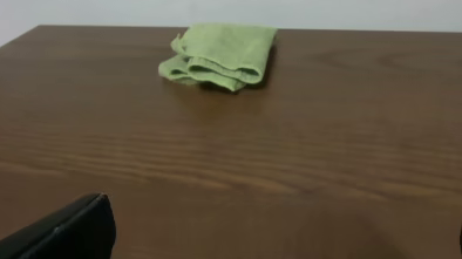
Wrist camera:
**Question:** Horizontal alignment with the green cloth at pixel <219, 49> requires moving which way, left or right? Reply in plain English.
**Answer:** Relative to my fingers, the green cloth at pixel <219, 49> is on my left.

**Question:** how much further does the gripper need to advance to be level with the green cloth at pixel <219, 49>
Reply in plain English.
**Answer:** The forward offset of the green cloth at pixel <219, 49> from the gripper's fingertips along the gripper's axis is 38.0 cm.

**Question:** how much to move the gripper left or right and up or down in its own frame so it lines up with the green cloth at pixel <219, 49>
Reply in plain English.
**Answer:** To line the gripper up with the green cloth at pixel <219, 49> in its own frame, it should move 8.2 cm left and 10.4 cm down.

